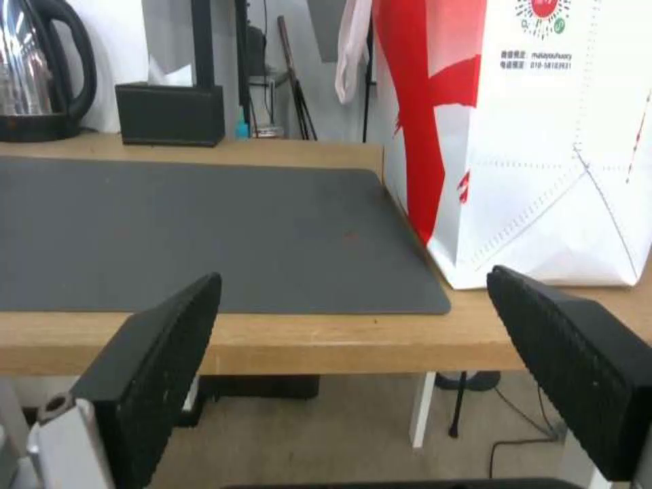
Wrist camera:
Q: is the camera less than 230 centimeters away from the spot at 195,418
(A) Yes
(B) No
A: A
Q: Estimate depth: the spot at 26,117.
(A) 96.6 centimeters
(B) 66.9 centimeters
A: B
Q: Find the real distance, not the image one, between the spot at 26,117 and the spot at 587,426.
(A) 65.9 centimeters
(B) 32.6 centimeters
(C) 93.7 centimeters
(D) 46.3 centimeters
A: C
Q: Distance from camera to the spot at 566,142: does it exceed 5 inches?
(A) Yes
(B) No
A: A
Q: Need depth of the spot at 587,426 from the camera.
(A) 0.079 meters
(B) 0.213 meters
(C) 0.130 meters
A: A
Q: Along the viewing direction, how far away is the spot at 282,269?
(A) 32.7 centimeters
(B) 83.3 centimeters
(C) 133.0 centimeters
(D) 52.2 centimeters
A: A
